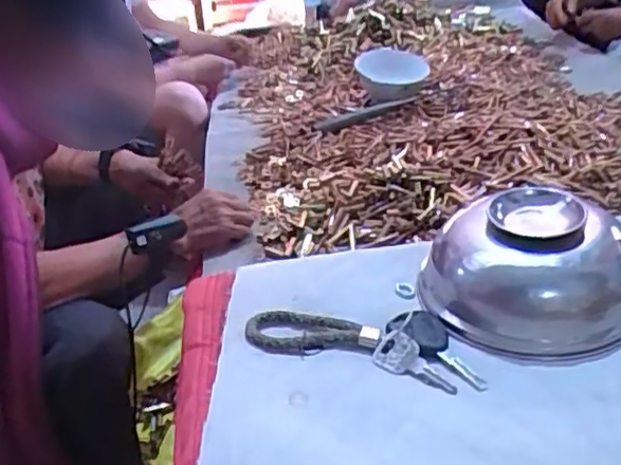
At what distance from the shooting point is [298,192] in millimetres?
1011

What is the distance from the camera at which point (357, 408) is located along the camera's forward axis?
1.144 ft

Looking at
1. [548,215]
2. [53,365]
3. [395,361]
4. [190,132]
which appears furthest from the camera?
[190,132]

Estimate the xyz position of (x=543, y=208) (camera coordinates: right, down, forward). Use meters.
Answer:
(0.150, -0.015, 0.431)

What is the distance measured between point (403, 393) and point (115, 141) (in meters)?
0.791

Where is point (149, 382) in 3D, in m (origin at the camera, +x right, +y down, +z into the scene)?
(-0.275, 0.257, 1.176)

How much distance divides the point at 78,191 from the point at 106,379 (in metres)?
0.450

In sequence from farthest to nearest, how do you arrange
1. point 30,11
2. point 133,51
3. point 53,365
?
point 30,11 > point 133,51 > point 53,365

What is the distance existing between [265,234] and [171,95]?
55.8cm

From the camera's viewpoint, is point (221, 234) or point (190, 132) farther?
point (190, 132)

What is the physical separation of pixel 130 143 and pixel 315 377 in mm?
769

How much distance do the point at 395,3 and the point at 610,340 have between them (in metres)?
1.279

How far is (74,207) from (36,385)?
424mm

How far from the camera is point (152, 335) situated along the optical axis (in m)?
1.217

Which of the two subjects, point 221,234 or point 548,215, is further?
point 221,234

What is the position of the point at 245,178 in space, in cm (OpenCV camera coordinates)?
(-10.3, -8.7, 109.3)

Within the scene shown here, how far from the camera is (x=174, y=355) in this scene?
3.927 ft

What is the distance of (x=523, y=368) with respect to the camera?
1.242 feet

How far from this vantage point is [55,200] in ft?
3.662

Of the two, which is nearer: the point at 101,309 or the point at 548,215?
the point at 548,215

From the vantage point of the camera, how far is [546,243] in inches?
15.37

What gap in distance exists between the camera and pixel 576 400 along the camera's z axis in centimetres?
35.2

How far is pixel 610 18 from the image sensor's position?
1800 millimetres
